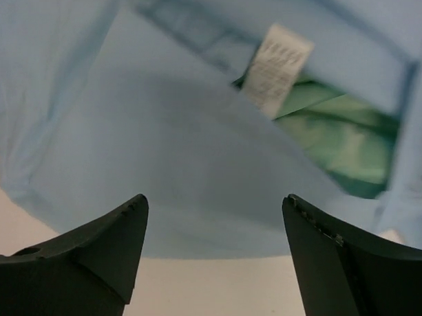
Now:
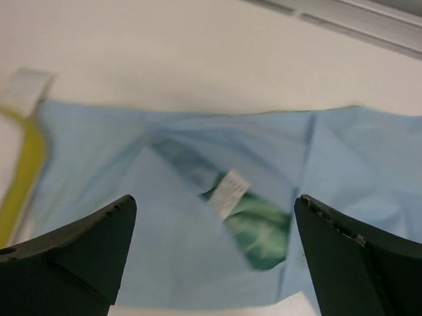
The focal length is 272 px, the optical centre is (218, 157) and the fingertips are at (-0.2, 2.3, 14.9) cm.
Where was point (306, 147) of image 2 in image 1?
out of view
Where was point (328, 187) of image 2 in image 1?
out of view
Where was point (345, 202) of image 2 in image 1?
out of view
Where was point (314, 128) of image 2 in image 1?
out of view
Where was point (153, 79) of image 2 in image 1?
out of view
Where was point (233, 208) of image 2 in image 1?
[287, 97]
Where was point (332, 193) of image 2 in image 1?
out of view
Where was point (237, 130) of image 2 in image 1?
out of view
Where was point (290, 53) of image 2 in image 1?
out of view
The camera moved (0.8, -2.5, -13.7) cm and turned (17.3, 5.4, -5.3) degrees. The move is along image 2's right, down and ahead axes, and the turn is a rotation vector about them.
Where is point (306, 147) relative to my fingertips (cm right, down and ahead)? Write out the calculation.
Same point in image 1: out of view, so can't triangulate
Depth ≈ 34.0 cm
Right of the camera = (x - centre x) * depth / focal length = (306 - 218) * 34.0 / 272 = 11.0 cm
Down from the camera = (y - centre y) * depth / focal length = (147 - 157) * 34.0 / 272 = -1.2 cm
Offset = (right, down, depth) - fingertips = (11.0, -1.2, 34.0) - (-0.2, 2.3, 14.9) = (11.2, -3.5, 19.1) cm
Between the fingers? no
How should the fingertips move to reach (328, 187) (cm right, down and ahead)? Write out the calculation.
Same point in image 1: out of view, so can't triangulate
Depth ≈ 33.8 cm
Right of the camera = (x - centre x) * depth / focal length = (328 - 218) * 33.8 / 272 = 13.7 cm
Down from the camera = (y - centre y) * depth / focal length = (187 - 157) * 33.8 / 272 = 3.7 cm
Offset = (right, down, depth) - fingertips = (13.7, 3.7, 33.8) - (-0.2, 2.3, 14.9) = (13.9, 1.4, 18.9) cm
Between the fingers? no
